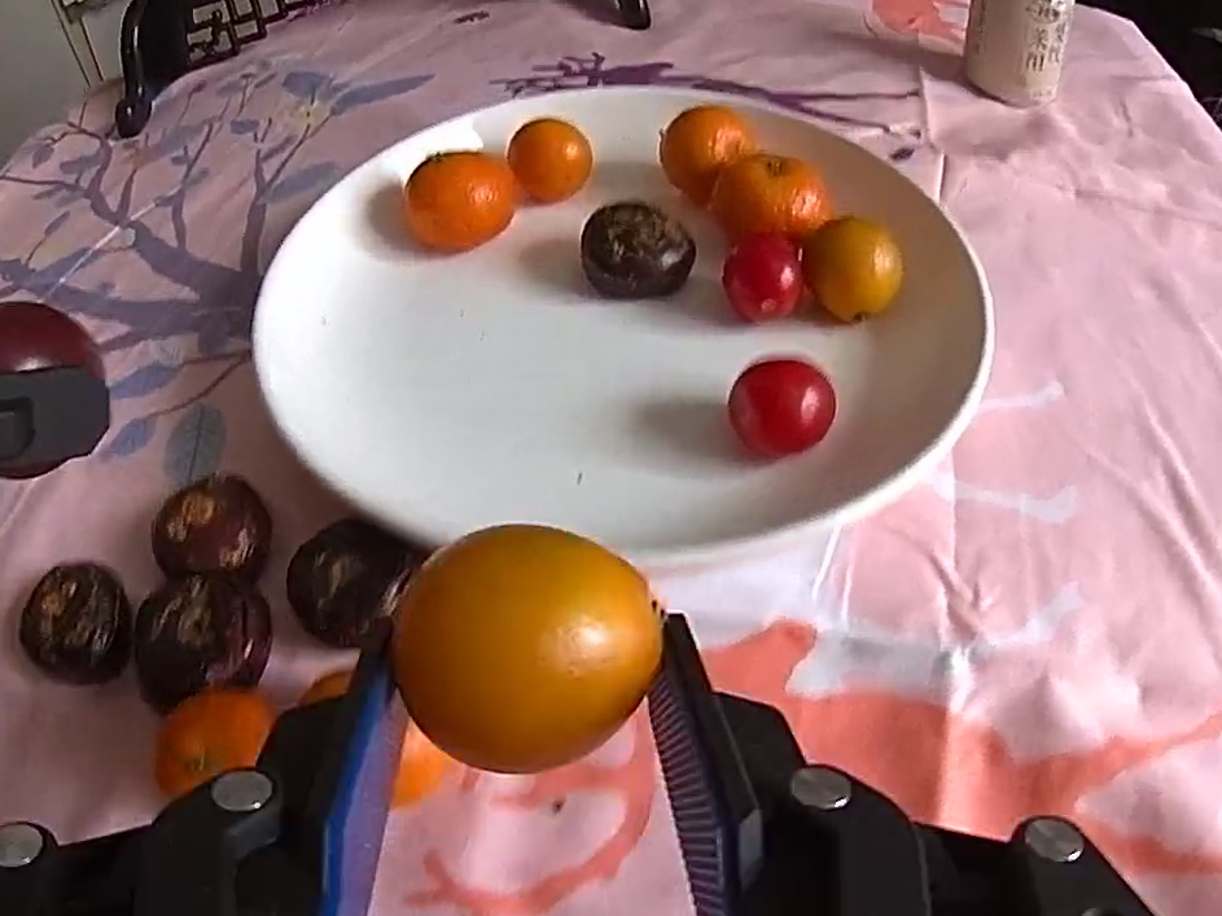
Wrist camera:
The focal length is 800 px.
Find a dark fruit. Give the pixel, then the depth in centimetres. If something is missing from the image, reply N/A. (x=638, y=250), 28 centimeters
